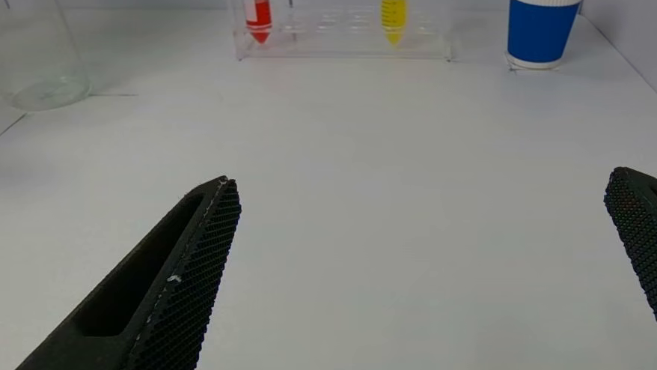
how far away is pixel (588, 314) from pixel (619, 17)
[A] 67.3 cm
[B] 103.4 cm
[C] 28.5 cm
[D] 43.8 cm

D

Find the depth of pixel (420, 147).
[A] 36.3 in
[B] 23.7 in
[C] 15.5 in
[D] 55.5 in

C

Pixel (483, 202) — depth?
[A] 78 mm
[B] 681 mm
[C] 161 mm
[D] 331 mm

D

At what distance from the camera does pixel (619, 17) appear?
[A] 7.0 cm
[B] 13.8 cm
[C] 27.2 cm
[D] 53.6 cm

D

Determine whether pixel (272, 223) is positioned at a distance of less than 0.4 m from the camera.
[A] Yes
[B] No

A

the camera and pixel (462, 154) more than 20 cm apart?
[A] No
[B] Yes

B

